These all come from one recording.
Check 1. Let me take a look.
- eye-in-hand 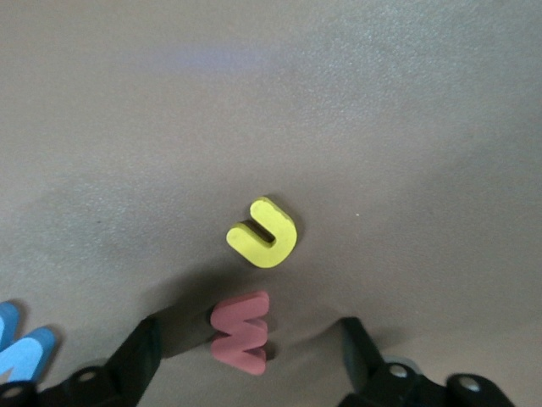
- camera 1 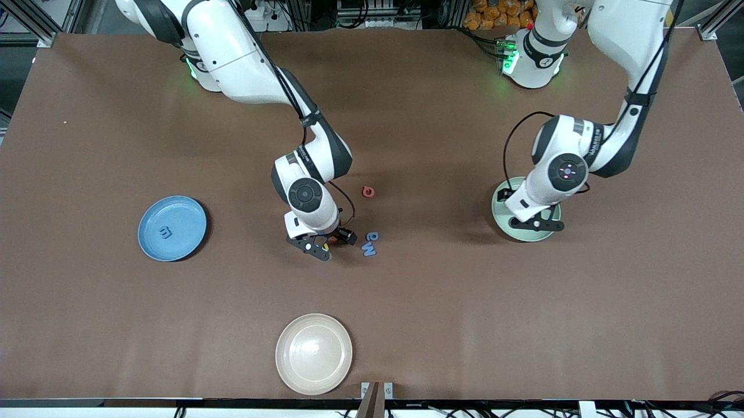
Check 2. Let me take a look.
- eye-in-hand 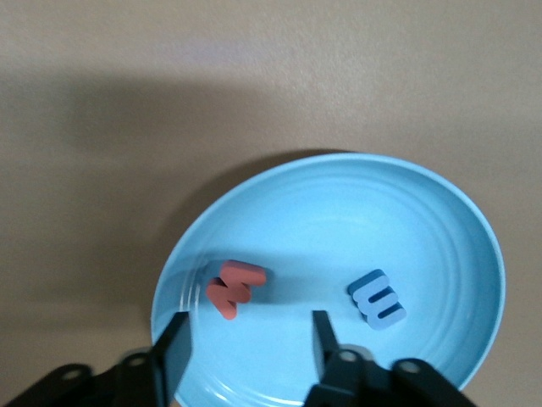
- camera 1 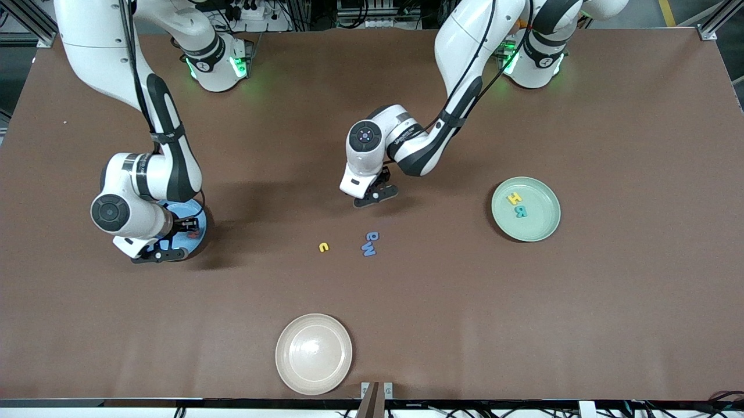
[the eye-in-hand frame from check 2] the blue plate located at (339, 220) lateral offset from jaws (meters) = 0.047 to the right
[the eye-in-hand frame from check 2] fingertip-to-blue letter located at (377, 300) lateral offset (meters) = 0.073 to the right
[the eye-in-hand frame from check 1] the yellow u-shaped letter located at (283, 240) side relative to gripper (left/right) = right
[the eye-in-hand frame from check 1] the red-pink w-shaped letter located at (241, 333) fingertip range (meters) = 0.025
